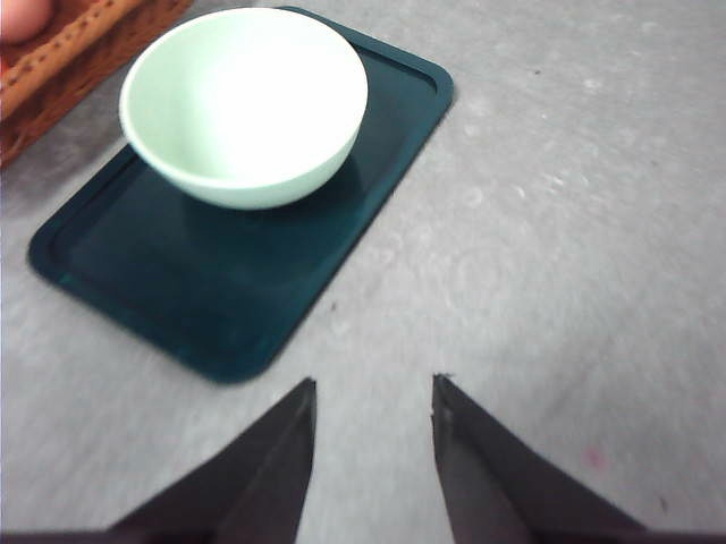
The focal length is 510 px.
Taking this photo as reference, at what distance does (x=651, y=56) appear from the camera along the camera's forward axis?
15.55 inches

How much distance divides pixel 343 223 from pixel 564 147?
16.3 cm

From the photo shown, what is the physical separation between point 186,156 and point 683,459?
32.1cm

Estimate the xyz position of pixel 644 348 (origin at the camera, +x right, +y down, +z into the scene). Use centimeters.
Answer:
(15.3, 4.4, 29.0)

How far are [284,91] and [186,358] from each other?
0.592 feet

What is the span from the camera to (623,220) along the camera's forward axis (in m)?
0.327

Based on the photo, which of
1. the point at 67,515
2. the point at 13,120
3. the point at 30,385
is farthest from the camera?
the point at 13,120

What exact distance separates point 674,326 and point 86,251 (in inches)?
13.54

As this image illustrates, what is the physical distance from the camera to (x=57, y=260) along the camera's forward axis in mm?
299

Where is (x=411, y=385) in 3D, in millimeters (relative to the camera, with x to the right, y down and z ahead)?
(21, 62, 277)

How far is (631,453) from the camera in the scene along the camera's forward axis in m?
0.264

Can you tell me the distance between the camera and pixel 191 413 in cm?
26.7

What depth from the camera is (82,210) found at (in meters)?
0.315

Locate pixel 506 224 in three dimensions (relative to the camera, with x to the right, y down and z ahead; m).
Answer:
(0.084, -0.029, 0.324)

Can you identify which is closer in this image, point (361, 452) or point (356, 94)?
point (361, 452)

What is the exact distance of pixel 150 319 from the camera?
0.282 m

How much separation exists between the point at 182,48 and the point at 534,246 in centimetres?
24.2

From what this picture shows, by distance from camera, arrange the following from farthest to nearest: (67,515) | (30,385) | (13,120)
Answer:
(13,120) > (30,385) > (67,515)

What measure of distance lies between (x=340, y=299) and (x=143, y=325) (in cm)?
10.8

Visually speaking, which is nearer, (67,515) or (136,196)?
(67,515)

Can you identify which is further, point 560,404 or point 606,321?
point 606,321

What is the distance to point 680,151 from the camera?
1.160 feet

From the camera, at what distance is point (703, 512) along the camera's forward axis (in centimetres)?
25.2
